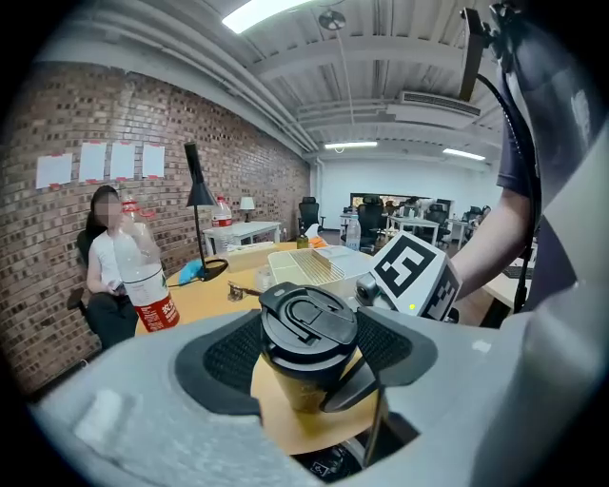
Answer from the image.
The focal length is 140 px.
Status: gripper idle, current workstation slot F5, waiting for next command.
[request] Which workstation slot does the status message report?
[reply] The status message reports slot F5.
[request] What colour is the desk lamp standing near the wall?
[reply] The desk lamp is black.
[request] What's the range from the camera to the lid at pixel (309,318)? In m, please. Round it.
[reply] 0.11
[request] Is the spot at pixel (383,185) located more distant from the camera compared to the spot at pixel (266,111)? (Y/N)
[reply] Y.
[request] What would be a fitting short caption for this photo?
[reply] Gripper camera view of a busy office workspace
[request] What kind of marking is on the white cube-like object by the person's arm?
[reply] A black-and-white square fiducial marker
